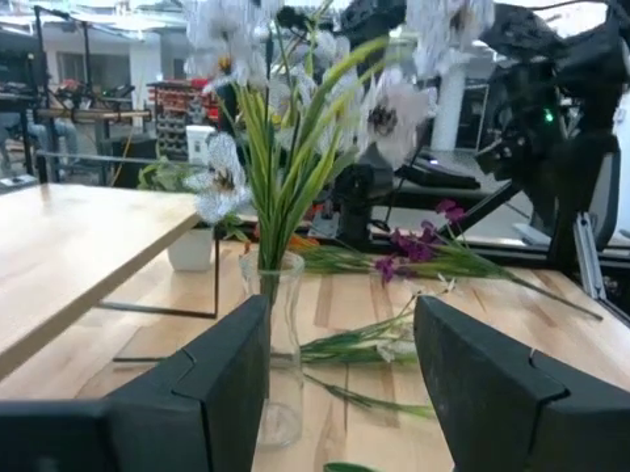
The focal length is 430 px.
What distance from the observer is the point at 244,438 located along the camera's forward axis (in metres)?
0.079

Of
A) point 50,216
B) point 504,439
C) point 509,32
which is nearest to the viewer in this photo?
point 504,439

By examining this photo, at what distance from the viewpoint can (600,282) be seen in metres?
0.655

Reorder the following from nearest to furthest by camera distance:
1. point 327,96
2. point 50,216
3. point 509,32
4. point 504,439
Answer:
point 504,439 → point 327,96 → point 50,216 → point 509,32

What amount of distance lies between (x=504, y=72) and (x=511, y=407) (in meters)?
0.584

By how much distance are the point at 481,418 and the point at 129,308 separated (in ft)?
1.670

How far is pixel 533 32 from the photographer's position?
52.9cm

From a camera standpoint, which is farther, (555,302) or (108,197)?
(555,302)

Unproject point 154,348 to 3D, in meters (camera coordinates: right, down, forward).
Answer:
(-0.168, 0.117, 0.438)

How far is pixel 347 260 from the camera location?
69.2 cm

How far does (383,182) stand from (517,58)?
10.60 inches

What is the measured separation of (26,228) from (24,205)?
3.09 inches

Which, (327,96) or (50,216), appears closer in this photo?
(327,96)

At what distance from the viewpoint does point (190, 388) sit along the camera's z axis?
0.061 metres

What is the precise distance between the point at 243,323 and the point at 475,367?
1.76 inches

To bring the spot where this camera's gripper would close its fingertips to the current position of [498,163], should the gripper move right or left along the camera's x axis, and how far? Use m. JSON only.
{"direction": "right", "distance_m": 0.241}

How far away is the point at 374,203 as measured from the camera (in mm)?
755

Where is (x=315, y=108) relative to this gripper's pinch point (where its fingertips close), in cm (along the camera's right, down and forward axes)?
(-0.7, -9.3, 13.3)

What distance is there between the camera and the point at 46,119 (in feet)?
10.570

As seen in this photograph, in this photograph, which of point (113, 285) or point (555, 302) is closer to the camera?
point (113, 285)

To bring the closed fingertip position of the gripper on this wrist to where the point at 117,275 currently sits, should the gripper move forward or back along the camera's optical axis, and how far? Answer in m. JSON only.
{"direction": "forward", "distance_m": 0.156}

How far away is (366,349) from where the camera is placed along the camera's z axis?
0.448m

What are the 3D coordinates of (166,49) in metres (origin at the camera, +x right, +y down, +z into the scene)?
(-1.295, -1.622, 3.654)

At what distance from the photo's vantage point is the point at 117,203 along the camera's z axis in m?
0.415

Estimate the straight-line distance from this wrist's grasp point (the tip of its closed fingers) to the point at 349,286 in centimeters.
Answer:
52.1

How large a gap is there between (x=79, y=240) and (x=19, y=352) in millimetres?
141

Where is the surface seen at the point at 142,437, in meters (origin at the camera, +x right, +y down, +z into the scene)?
(-0.017, 0.019, 0.040)
